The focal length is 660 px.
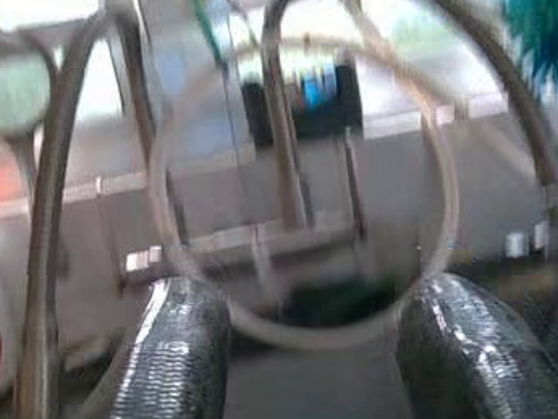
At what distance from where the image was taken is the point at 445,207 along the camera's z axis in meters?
0.508

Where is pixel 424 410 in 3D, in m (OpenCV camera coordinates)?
(0.021, 0.028, 0.089)

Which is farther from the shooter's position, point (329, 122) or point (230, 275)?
point (329, 122)

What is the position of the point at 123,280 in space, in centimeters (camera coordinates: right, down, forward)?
(-11.0, 5.1, 45.0)

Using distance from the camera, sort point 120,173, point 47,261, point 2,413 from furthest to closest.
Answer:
point 120,173 > point 2,413 > point 47,261

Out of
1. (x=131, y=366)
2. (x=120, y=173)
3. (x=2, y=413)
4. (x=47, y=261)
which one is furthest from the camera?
(x=120, y=173)

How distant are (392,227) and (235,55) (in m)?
0.174

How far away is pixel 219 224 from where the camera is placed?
0.500 metres

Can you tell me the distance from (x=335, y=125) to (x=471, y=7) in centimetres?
17.2

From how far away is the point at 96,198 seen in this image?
18.59 inches

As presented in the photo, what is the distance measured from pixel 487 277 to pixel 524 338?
44.6 centimetres

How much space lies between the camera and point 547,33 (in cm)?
34.6

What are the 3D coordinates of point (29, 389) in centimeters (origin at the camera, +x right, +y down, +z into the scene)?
(-11.4, 8.2, 28.6)

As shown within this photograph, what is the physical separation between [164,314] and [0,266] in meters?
0.436

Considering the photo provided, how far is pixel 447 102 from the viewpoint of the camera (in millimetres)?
449

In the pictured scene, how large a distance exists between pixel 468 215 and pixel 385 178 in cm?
7.6

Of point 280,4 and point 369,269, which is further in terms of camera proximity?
point 369,269

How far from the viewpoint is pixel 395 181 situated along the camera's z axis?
19.98 inches

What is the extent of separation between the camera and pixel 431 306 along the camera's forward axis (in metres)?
0.093

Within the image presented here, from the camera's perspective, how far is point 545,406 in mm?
65

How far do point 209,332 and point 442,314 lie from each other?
32 millimetres

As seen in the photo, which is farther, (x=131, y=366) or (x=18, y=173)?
(x=18, y=173)

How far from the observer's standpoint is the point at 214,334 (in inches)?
3.36
